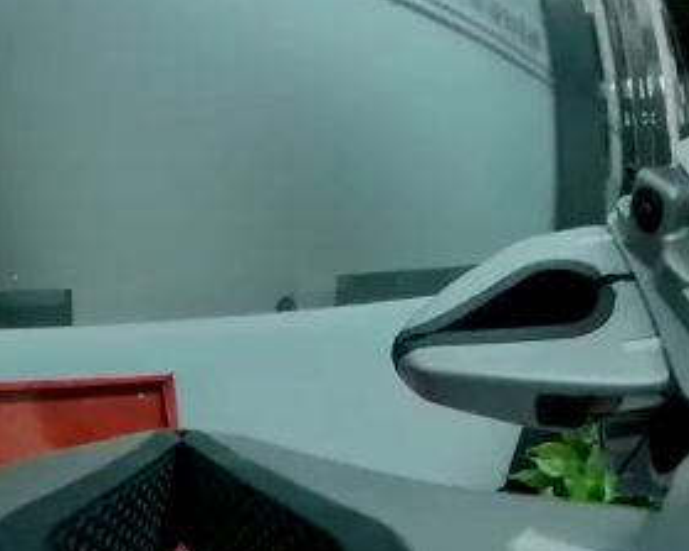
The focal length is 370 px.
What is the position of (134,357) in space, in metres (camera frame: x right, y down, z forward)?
(-0.206, 0.089, 0.335)

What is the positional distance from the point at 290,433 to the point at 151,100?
1.447 ft

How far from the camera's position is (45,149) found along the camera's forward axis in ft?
0.812

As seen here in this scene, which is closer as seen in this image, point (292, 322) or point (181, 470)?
point (181, 470)

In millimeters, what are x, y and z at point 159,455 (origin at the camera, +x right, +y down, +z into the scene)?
(-46, 51, 88)

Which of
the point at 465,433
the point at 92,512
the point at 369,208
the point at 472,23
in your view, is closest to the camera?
the point at 92,512

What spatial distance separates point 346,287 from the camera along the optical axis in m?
0.510

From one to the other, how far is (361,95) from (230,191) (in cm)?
23.4

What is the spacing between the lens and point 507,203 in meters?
0.762

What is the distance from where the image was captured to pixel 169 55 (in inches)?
12.29

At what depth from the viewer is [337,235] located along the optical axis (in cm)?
48.7

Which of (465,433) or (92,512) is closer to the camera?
(92,512)

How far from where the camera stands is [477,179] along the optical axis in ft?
2.239

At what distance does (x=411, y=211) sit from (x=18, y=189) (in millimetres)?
506

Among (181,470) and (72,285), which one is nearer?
(181,470)

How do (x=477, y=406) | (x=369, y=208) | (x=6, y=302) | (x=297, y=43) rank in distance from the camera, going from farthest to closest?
(x=369, y=208) → (x=297, y=43) → (x=6, y=302) → (x=477, y=406)

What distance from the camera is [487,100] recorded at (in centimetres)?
69.0

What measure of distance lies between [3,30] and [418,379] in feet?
1.382

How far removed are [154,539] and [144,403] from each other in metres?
0.305

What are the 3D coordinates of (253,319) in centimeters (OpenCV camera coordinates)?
(-10.1, 5.2, 42.3)

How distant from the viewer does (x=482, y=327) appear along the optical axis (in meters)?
0.182

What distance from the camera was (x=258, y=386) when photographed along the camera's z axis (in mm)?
441

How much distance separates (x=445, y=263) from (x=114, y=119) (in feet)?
1.744
